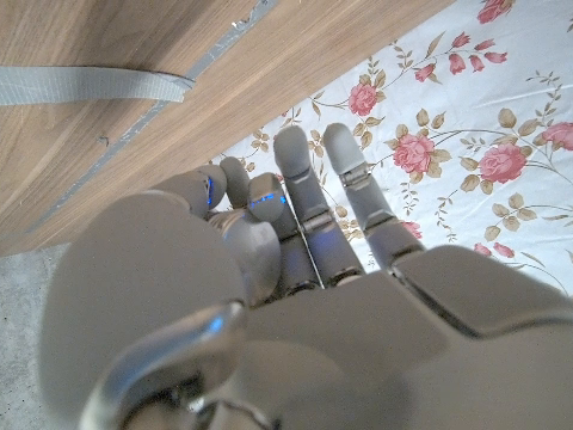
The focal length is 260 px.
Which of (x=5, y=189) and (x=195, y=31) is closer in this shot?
(x=195, y=31)

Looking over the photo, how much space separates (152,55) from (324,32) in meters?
0.205

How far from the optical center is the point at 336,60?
1.363 ft

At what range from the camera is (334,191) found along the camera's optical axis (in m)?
0.500

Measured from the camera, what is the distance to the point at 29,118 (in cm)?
24.0

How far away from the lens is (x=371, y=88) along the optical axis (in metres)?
0.463

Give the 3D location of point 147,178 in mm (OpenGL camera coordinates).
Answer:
(-299, 71, -532)

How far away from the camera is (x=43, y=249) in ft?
2.321

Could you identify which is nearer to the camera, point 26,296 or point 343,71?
point 343,71

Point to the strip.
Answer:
(23, 86)

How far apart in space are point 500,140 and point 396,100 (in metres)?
0.144

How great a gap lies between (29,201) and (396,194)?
62.7 cm

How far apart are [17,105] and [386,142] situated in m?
0.476

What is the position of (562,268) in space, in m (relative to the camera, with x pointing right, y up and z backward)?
(0.356, -0.066, -0.399)

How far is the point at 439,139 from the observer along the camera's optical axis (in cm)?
43.6

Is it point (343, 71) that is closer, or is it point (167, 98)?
point (167, 98)

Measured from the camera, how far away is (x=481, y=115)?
41.5 centimetres

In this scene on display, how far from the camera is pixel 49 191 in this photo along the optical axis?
0.404 meters
